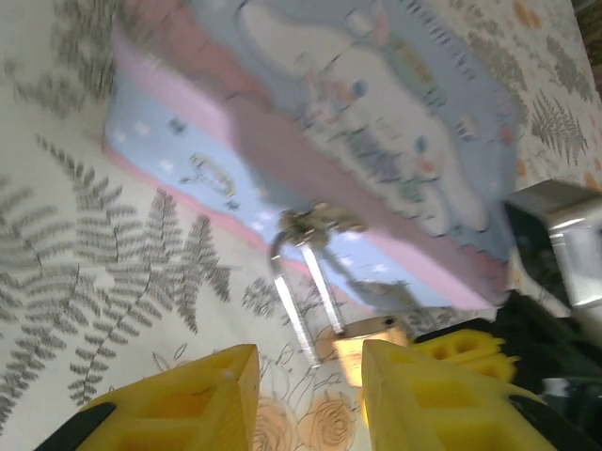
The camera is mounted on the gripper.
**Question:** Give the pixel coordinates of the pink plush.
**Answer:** Pink plush not found.

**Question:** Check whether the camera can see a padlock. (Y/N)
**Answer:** Y.

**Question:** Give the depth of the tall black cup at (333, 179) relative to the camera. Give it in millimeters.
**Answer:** Not in this picture.

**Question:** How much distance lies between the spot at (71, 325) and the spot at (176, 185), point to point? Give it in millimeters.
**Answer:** 65 mm.

